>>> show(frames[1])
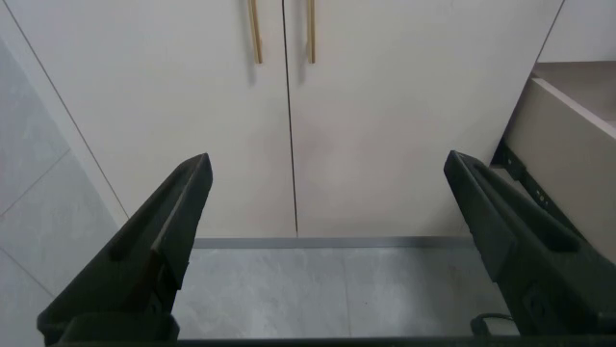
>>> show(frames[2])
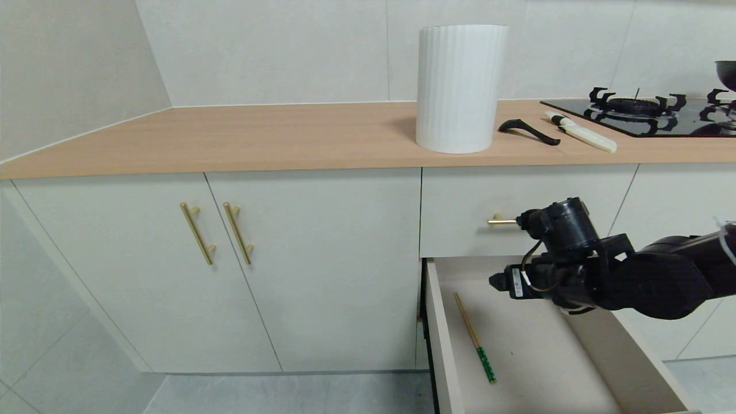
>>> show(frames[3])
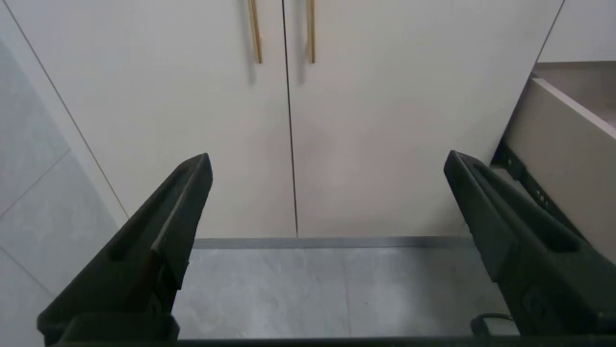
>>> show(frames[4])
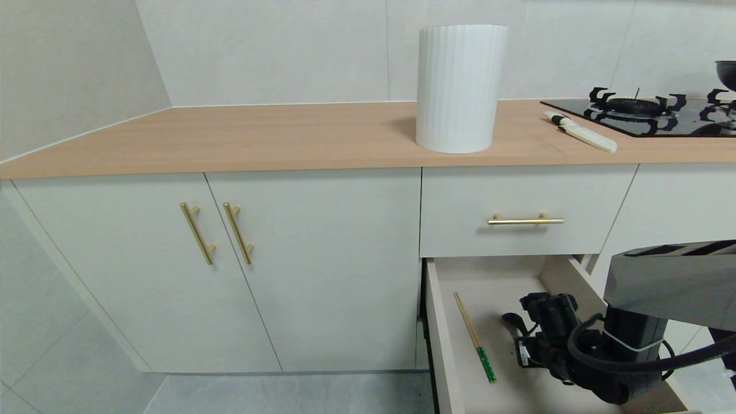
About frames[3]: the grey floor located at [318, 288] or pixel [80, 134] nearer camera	Pixel [80, 134].
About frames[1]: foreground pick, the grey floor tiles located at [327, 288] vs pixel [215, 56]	Pixel [215, 56].
